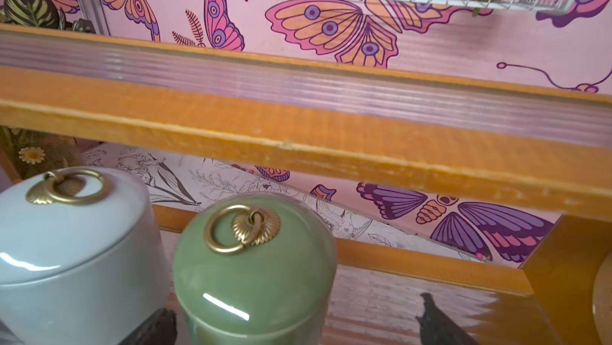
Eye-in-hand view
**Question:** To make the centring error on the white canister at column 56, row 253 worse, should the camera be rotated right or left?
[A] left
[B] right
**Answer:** [B]

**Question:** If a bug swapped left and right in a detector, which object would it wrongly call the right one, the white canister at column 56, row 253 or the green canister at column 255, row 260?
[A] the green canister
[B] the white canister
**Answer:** [B]

